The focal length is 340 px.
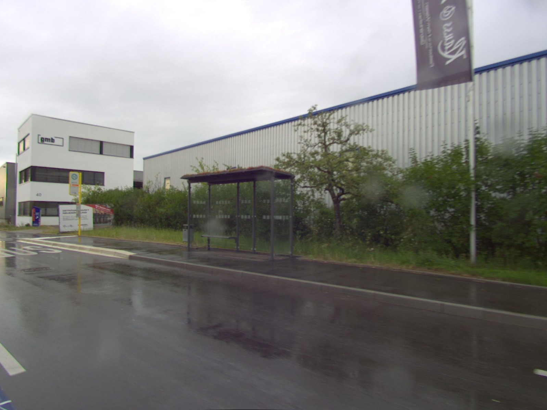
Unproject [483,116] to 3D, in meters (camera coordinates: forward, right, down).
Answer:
(11.46, 6.68, -2.75)

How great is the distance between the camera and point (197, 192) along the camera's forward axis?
19044mm

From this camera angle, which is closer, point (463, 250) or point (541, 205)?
point (541, 205)

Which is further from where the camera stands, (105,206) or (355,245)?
(105,206)

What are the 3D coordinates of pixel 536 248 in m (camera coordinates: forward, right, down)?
(7.62, 5.50, 0.89)

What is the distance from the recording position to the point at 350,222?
445 inches

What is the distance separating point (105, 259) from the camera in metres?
11.4

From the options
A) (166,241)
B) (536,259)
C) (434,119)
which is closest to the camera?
(536,259)

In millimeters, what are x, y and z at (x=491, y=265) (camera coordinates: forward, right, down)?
(7634, 4611, 1258)

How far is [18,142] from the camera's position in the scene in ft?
134

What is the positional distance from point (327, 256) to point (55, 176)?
37.9m

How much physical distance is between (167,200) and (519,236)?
16858mm

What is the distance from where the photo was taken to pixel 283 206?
12366 mm

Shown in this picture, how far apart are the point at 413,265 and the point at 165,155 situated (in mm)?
21971

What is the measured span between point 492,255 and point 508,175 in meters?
2.08

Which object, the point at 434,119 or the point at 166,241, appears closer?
the point at 434,119

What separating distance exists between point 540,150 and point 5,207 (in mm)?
54866

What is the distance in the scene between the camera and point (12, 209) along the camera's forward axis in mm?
43825

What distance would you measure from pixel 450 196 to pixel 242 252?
6384mm

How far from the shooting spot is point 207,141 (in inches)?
874

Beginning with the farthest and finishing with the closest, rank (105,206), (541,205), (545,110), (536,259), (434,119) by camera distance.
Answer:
(105,206), (434,119), (545,110), (536,259), (541,205)

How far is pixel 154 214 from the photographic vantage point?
19721mm

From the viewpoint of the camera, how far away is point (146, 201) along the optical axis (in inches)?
789
